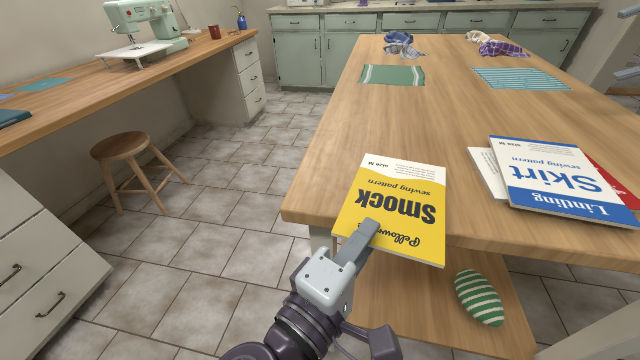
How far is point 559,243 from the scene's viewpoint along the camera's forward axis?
0.325 meters

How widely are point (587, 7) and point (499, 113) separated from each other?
260.8 cm

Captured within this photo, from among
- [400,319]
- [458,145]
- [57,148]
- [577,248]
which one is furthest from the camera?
[57,148]

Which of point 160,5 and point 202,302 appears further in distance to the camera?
point 160,5

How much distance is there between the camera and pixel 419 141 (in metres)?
0.529

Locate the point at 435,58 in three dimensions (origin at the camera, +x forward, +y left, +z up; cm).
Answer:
(100.4, -47.9, 50.4)

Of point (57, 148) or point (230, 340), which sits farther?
point (57, 148)

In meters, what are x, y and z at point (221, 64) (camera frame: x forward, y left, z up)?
(2.034, 0.828, 0.971)

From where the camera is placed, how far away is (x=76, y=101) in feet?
3.311

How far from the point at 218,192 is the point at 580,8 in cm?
330.5

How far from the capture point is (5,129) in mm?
834

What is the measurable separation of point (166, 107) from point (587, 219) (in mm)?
2608

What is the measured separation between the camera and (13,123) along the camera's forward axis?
0.859 metres

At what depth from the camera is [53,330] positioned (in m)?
0.982

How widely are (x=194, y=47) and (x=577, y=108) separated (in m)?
2.047

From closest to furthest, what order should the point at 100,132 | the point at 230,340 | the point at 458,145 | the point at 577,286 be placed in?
the point at 458,145 → the point at 230,340 → the point at 577,286 → the point at 100,132

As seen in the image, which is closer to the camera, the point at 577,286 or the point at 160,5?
the point at 577,286

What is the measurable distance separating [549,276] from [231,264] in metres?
1.571

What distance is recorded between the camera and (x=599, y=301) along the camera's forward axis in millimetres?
1067

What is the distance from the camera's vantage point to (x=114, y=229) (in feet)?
4.875

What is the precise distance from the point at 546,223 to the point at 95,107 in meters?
1.459

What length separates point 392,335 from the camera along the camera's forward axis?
219mm

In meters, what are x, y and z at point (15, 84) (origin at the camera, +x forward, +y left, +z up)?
(1.220, 1.536, 0.482)
